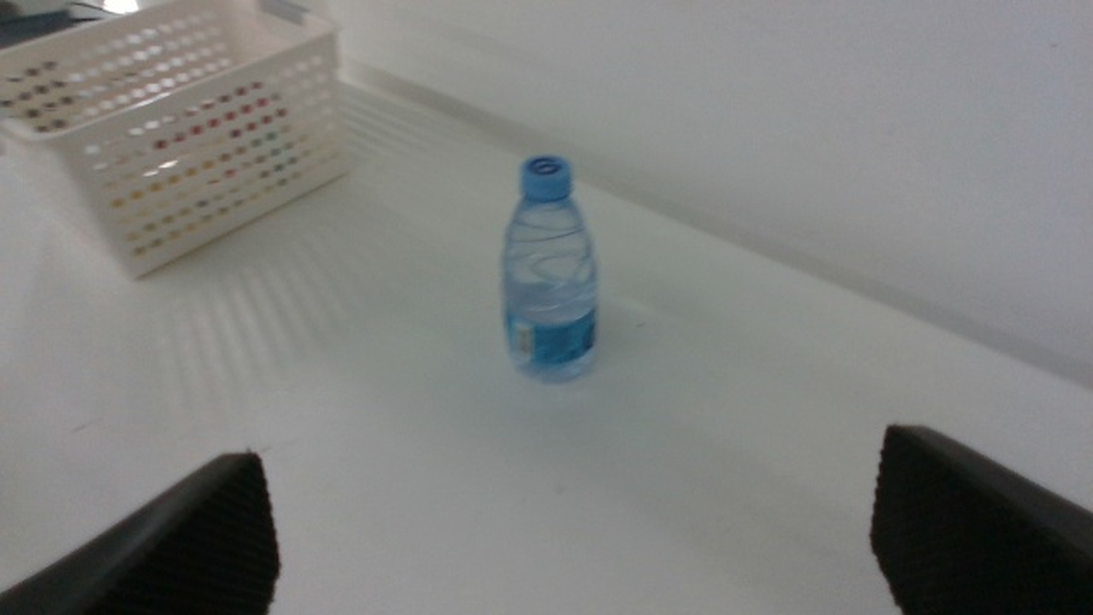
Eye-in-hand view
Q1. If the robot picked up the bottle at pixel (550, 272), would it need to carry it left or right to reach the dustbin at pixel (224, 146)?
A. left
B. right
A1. A.

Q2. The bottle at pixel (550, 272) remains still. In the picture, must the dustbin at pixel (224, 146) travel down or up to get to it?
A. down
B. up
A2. A.

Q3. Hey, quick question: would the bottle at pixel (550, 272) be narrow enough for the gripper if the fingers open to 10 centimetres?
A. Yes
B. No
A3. A.

